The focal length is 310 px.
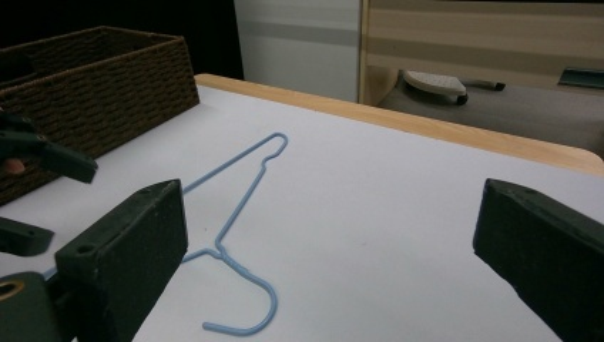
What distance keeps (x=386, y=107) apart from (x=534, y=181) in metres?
1.487

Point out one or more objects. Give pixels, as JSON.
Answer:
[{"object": "hanger", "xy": [238, 204]}]

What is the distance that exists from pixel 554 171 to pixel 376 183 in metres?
0.207

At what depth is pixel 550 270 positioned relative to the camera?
70mm

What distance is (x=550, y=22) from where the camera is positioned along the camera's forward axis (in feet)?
3.437

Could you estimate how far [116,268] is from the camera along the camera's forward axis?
0.058m

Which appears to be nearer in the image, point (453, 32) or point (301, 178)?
point (301, 178)

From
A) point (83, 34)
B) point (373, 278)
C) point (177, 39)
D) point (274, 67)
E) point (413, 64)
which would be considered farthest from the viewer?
point (274, 67)

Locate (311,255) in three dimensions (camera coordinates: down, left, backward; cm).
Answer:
(8.0, -0.9, -29.1)

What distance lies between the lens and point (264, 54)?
168.4 centimetres

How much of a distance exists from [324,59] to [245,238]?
4.602ft

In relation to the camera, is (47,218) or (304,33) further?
(304,33)

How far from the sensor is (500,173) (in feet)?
1.195

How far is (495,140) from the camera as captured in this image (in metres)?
0.447

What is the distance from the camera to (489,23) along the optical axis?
3.763ft

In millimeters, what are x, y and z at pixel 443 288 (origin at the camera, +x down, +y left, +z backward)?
(97, -117, -254)

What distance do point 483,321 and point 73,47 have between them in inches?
30.77

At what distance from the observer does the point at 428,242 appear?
29.3 cm
